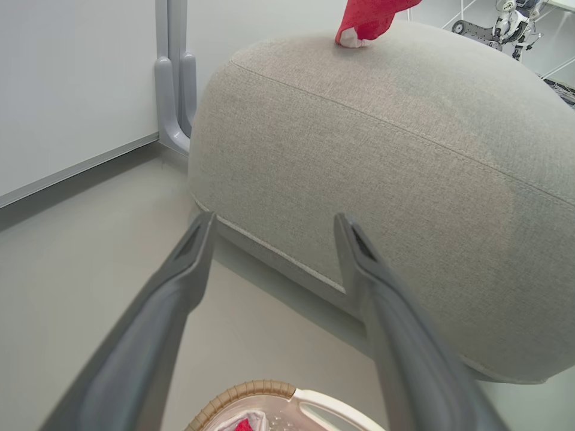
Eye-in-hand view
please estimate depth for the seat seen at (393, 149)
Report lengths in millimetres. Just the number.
293
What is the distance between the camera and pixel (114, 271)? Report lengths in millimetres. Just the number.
446
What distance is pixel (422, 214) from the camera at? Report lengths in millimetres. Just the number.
297
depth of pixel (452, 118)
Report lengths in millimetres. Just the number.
299
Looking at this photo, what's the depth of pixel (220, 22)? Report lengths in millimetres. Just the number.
631
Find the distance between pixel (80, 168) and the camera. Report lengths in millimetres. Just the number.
503
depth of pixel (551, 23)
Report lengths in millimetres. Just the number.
2914
